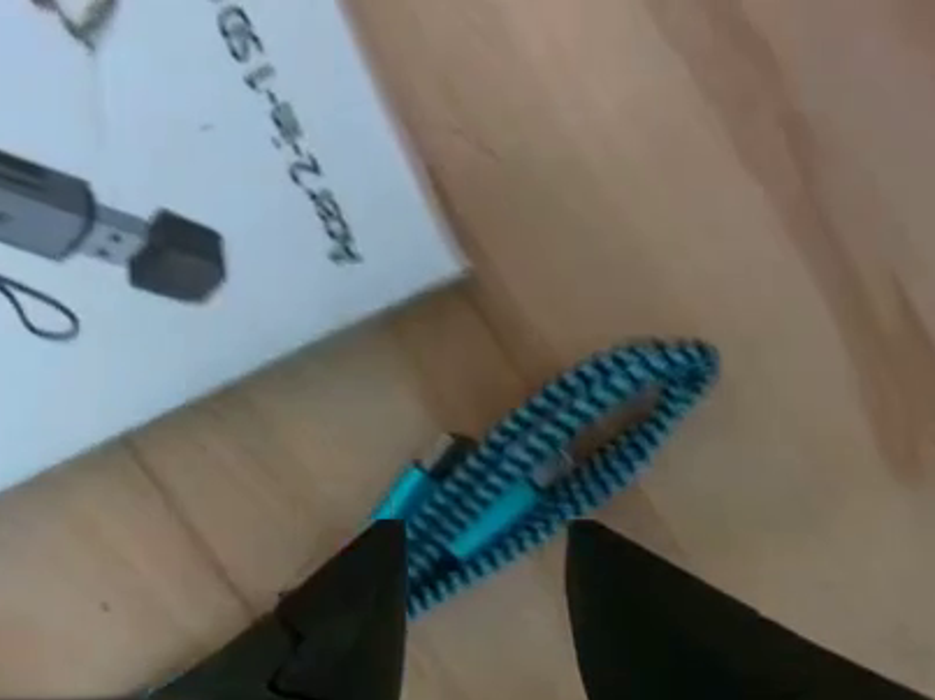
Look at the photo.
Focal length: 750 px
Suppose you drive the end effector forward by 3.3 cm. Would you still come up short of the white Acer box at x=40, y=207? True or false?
false
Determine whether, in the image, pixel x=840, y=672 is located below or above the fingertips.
below
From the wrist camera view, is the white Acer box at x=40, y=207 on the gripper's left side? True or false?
true
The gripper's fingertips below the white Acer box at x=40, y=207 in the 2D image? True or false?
true
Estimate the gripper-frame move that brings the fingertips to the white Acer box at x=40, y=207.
6.3 cm left, 4.7 cm up, 1.5 cm forward
